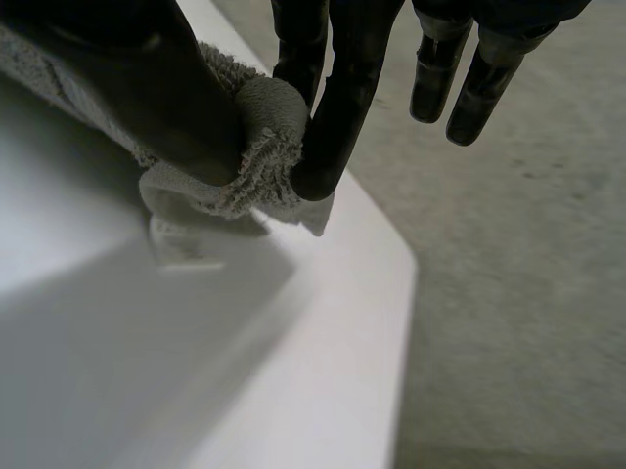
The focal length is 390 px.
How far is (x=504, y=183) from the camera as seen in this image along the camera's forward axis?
0.584 metres

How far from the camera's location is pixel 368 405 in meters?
0.293

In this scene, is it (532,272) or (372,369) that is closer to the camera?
(372,369)

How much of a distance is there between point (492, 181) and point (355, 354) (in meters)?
0.406

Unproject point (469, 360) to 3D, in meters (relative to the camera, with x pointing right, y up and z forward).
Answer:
(0.282, -0.226, 0.674)

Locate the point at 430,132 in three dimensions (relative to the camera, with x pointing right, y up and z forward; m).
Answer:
(0.188, 0.154, 0.596)

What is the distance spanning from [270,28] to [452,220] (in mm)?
431

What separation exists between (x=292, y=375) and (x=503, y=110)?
506 millimetres

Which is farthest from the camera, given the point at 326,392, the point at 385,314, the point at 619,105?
the point at 619,105

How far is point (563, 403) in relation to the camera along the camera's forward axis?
639 millimetres

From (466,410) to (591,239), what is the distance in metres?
0.369

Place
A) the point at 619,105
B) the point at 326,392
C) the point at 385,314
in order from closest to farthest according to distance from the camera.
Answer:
1. the point at 326,392
2. the point at 385,314
3. the point at 619,105

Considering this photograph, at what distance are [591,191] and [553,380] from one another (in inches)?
12.57

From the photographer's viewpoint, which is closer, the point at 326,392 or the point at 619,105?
the point at 326,392

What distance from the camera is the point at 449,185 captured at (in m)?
0.609

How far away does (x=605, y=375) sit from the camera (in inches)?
23.94

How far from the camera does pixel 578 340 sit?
1.994ft

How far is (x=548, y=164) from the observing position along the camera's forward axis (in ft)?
1.832

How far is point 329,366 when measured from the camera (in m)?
0.278

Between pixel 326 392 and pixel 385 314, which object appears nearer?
pixel 326 392

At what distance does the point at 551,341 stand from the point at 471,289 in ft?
0.488

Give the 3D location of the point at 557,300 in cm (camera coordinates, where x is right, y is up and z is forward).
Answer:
(39.0, -10.9, 60.3)

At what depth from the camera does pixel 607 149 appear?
53.1cm
